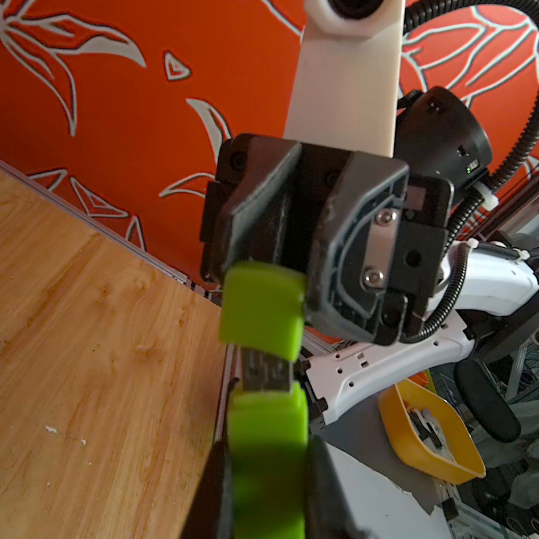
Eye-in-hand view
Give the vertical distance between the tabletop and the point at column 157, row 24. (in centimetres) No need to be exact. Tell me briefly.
Its height is 28 cm.
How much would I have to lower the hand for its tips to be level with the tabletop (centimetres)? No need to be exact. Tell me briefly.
I'd estimate 33 cm.
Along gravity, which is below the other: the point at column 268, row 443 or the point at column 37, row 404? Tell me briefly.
The point at column 37, row 404 is lower.
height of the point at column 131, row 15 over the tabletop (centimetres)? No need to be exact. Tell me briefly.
It's 27 cm up.
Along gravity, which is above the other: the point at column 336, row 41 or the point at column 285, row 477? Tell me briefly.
The point at column 336, row 41 is higher.
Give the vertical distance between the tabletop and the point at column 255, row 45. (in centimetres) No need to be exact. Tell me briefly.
Its height is 35 cm.
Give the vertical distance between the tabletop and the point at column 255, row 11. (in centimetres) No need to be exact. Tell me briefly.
Its height is 38 cm.
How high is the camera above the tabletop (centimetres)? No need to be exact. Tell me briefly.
It's 41 cm up.
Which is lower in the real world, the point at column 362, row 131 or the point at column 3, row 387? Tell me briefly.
It's the point at column 3, row 387.
